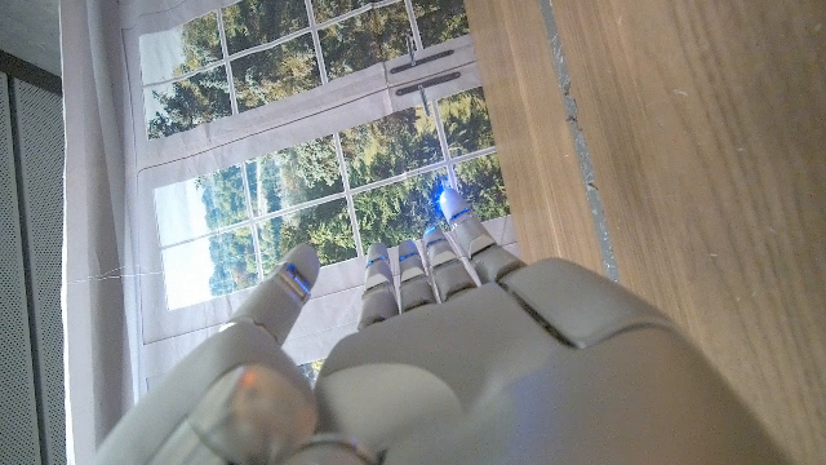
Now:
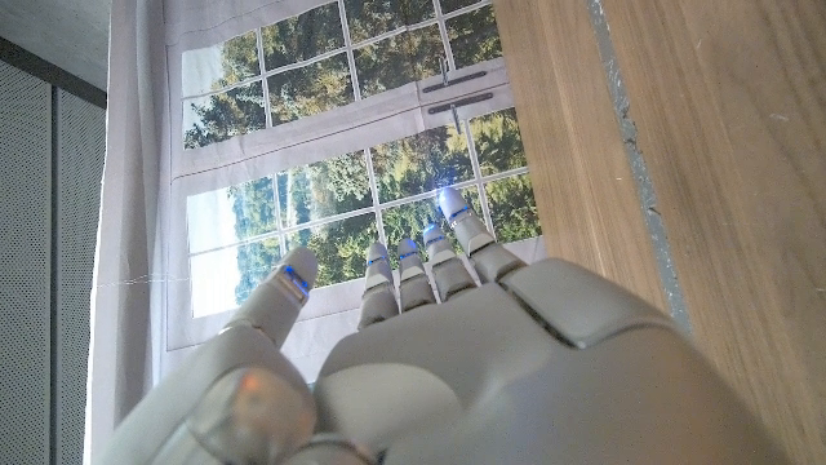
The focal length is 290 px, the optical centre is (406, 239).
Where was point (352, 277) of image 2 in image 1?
[326, 263]
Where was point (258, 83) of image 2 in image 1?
[222, 68]
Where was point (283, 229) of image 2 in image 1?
[254, 218]
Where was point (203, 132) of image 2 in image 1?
[167, 121]
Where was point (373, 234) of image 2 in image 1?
[345, 219]
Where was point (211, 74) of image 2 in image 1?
[171, 59]
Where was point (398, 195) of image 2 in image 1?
[368, 180]
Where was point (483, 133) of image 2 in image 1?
[451, 114]
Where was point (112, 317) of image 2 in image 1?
[85, 313]
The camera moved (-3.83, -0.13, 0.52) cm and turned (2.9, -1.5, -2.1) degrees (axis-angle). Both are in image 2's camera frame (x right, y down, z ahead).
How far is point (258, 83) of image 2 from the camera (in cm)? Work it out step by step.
Same point in image 1: (222, 68)
Lens distortion: small, but non-square pixels can throw off triangulation
Estimated depth ≈ 62.7 cm
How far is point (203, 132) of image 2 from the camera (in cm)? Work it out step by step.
Same point in image 1: (167, 121)
Lens distortion: small, but non-square pixels can throw off triangulation
Estimated depth ≈ 62.5 cm
